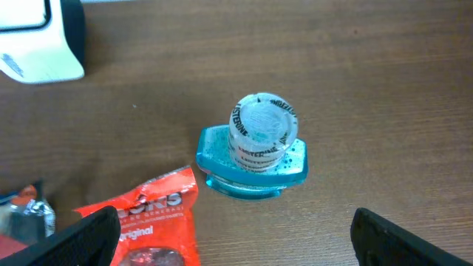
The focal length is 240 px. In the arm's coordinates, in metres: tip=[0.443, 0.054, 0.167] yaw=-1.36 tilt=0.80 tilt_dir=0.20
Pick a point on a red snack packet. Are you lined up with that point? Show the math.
Red snack packet: pixel (157, 243)
Where the gripper would land, going straight down: (231, 223)
Gap right in the picture ≈ -0.066 m
Gap up in the picture ≈ -0.018 m
Picture right, in the arm's axes = (cos(yaw), sin(yaw)) = (cos(-1.36), sin(-1.36)) = (0.209, -0.978)
Picture up, in the arm's axes = (-sin(yaw), cos(yaw)) = (0.978, 0.209)
Move = gap right × picture right + gap up × picture up = -0.066 × (0.209, -0.978) + (-0.018) × (0.978, 0.209) = (-0.031, 0.061) m
New position = tip + move = (0.443, 0.054) + (-0.031, 0.061) = (0.412, 0.115) m
Distance to move = √((-0.031)² + 0.061²) = 0.068 m
Lined up (within 0.02 m)? 0.068 ≥ 0.02, so no
